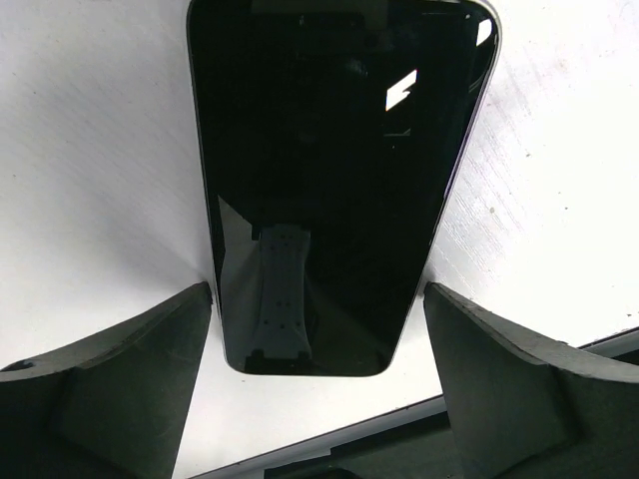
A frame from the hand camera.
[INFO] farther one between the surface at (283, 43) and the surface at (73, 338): The surface at (73, 338).
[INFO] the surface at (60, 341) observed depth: 0.169 m.
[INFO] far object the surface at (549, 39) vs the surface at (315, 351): The surface at (315, 351).
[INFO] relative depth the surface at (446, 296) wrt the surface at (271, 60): 0.038 m.
